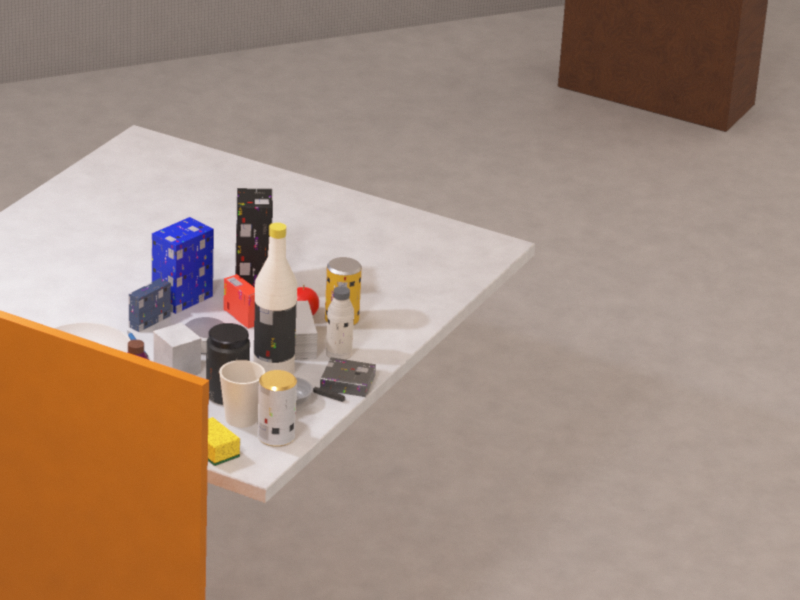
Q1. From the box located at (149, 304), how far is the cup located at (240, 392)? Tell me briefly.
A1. Around 0.40 m, point to point.

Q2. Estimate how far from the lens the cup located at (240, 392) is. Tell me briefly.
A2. Around 4.62 m.

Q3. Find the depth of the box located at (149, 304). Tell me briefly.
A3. 4.93 m from the camera.

